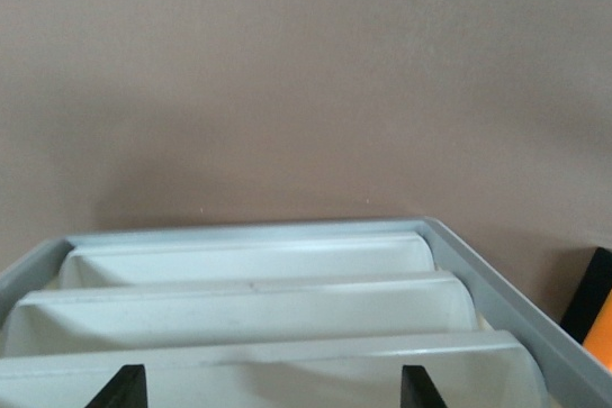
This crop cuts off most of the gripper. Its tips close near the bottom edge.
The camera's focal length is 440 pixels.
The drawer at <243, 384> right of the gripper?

no

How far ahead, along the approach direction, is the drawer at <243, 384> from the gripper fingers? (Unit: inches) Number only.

1.0

